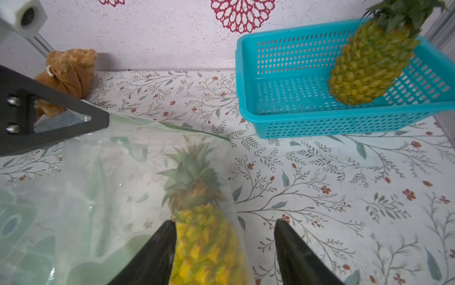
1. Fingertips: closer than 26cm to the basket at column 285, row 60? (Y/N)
N
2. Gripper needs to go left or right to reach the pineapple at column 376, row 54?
Right, no doubt.
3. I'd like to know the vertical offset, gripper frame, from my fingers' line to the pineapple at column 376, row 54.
Moving 8.9cm up aligns it.
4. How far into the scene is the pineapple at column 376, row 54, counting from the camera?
The depth is 27.6cm.
